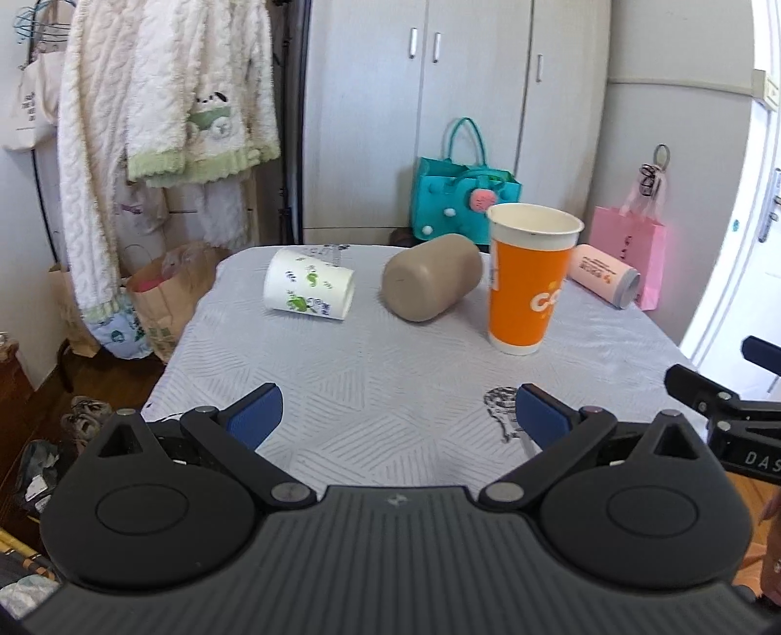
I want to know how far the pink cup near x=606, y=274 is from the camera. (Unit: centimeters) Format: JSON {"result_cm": 44.9}
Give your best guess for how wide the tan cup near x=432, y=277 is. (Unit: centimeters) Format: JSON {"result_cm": 7.4}
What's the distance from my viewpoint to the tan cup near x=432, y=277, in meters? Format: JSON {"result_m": 0.352}
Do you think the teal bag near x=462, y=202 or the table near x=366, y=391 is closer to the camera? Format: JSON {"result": "table"}
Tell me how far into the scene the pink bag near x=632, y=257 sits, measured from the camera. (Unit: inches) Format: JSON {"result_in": 35.9}
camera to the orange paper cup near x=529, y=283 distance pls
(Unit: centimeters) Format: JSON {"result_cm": 29.7}
